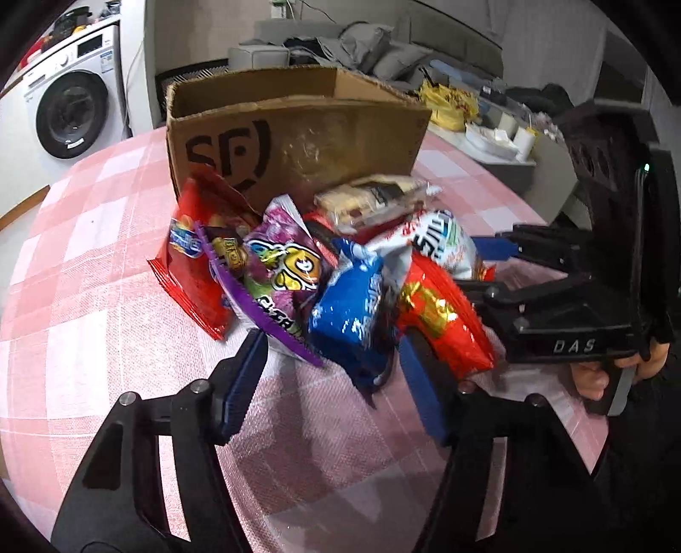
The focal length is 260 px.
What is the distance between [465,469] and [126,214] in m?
0.40

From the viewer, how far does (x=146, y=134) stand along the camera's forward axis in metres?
0.42

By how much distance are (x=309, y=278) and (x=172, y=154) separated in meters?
0.14

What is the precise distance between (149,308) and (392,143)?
287 mm

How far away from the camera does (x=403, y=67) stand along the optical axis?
1.90 meters

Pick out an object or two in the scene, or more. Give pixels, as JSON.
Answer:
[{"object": "red bag", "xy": [443, 319]}, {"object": "blue pack", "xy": [354, 315]}]

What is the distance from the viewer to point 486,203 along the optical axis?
1.305ft

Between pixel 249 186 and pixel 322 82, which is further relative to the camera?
pixel 322 82

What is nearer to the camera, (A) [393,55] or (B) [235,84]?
(B) [235,84]

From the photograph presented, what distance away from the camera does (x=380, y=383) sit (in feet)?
0.60

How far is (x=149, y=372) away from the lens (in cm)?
16.1

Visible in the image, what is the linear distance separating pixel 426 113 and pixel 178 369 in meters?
0.33

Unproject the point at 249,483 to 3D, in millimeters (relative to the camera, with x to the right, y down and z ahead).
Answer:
(-55, 142, 123)

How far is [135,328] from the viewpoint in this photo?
0.18 meters

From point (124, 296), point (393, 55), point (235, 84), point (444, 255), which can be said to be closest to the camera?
point (444, 255)

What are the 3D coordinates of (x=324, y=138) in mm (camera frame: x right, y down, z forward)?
(-7, -112, 206)

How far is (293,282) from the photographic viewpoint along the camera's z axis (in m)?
0.17

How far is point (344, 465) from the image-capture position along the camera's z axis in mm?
141
